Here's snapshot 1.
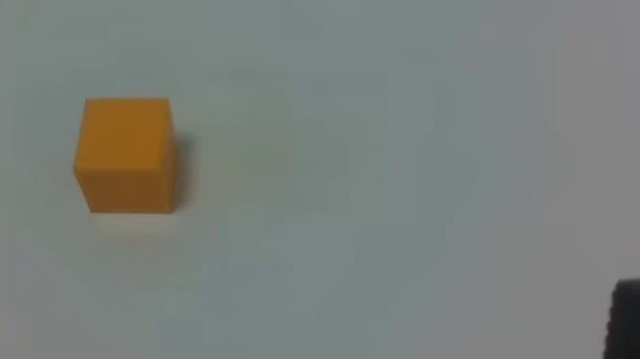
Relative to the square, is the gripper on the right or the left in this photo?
Right
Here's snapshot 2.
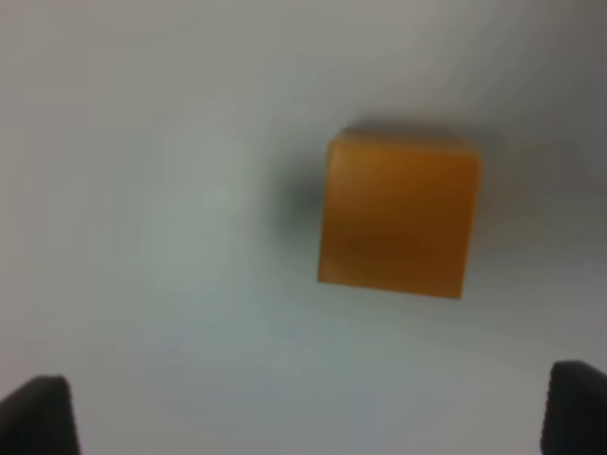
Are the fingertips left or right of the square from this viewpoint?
Left
